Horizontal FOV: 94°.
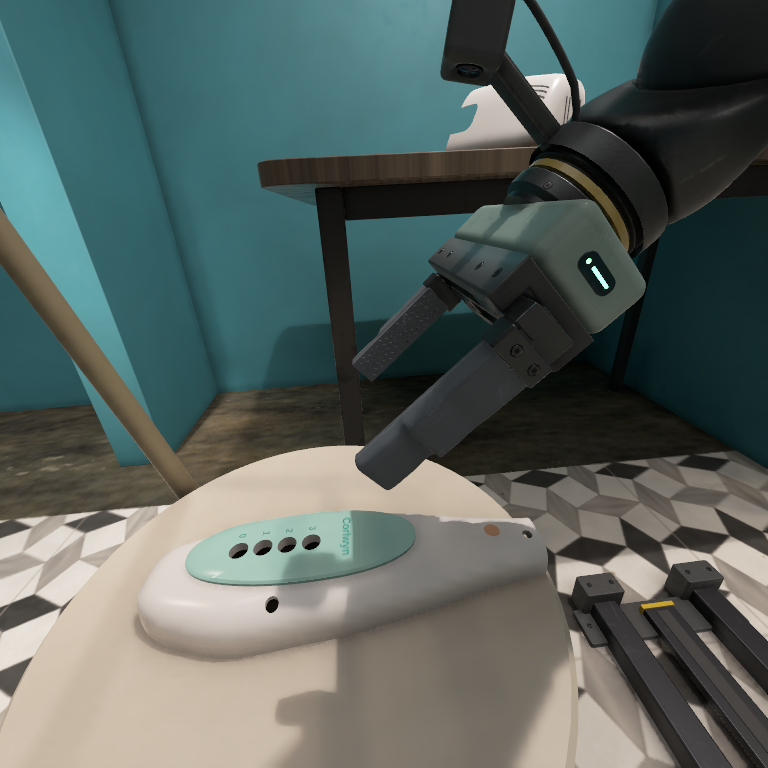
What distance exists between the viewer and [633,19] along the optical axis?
1.206 metres

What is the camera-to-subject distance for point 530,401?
4.604 feet

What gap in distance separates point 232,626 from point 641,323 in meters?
1.628

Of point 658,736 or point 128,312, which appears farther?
point 128,312

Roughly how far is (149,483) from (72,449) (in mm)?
443

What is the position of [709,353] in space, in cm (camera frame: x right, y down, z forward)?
(101.5, -9.5, 112.2)

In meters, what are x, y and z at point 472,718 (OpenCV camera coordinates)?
(0.046, 0.175, 0.188)

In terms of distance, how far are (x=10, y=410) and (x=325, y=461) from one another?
6.389 feet

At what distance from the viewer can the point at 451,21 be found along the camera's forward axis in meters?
0.139

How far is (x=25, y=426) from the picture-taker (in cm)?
143.5

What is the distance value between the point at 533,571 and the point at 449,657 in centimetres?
8.4

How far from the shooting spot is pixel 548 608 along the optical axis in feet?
0.779

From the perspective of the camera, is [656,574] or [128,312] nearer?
[656,574]

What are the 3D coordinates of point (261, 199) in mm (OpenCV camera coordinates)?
(-449, -677, 1320)

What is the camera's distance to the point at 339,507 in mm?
330

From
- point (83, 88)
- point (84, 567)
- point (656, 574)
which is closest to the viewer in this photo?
point (656, 574)

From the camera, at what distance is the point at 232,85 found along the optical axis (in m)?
1.176

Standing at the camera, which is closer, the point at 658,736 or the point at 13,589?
the point at 658,736

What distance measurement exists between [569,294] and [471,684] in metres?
0.214

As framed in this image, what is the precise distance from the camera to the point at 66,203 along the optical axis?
843 millimetres

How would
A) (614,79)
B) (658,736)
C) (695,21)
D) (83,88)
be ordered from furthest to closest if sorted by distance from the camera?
(614,79), (83,88), (658,736), (695,21)

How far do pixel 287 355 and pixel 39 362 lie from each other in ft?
3.299

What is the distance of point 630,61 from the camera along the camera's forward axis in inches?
49.37
